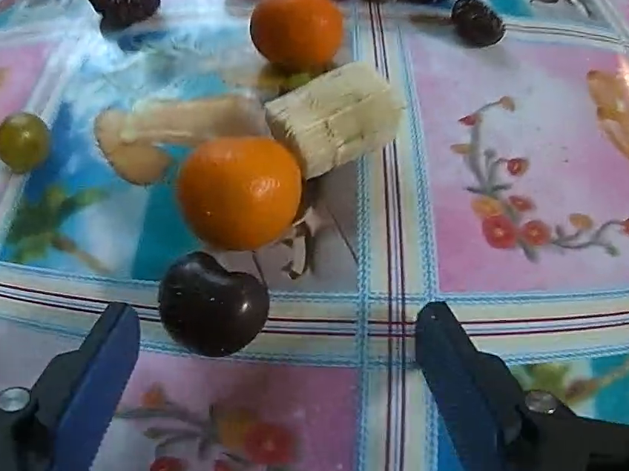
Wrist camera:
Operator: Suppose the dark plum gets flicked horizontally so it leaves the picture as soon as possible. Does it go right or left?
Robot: Left.
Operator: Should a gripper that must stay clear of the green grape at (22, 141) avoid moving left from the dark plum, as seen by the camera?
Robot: Yes.
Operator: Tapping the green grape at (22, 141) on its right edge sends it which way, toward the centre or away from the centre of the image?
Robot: Away from the centre.
